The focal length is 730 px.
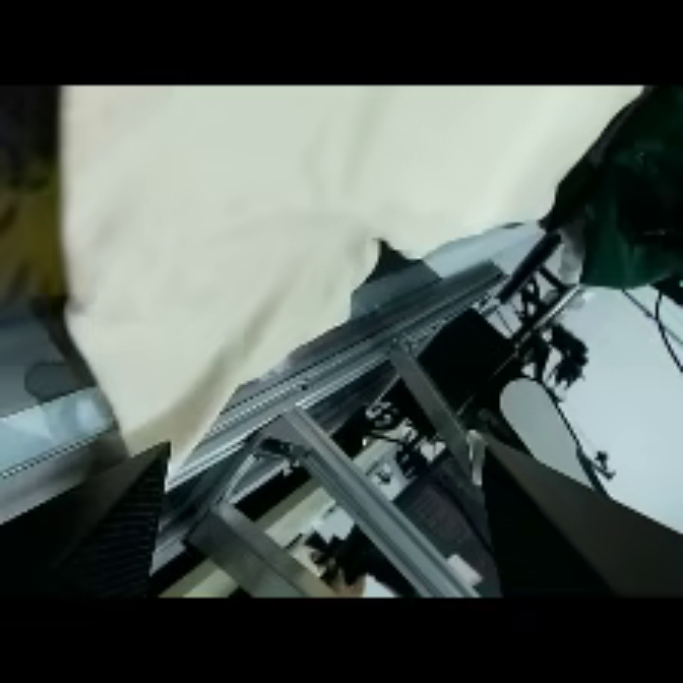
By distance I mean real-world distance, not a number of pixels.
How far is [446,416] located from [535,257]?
0.610 m

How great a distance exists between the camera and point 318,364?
1.779ft

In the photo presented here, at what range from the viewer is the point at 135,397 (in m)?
0.321

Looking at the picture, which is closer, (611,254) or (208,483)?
(208,483)

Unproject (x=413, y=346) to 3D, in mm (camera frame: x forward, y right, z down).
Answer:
(725, 94, -6)

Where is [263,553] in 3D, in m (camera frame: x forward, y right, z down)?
(0.532, -0.039, 0.146)

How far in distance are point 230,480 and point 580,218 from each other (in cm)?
61.4

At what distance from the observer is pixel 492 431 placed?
77.5 cm

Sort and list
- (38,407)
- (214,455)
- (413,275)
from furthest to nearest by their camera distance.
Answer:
(413,275), (214,455), (38,407)

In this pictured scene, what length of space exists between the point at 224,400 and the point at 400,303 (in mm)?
322

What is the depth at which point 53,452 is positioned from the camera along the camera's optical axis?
12.03 inches

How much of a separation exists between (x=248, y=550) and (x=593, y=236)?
0.607m

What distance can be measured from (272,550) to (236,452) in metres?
0.093

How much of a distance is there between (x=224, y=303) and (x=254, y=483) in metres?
0.314

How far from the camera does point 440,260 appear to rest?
2.089 ft

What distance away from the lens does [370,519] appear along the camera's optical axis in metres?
0.464

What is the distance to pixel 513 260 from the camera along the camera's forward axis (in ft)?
3.352

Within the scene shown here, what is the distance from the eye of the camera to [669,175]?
0.850 metres

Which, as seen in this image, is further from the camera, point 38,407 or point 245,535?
point 245,535

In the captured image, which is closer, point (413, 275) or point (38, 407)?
point (38, 407)

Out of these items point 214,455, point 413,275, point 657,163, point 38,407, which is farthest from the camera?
point 657,163

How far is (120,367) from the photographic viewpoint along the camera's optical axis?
296 mm

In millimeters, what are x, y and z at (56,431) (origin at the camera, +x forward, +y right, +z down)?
(302, -108, 33)
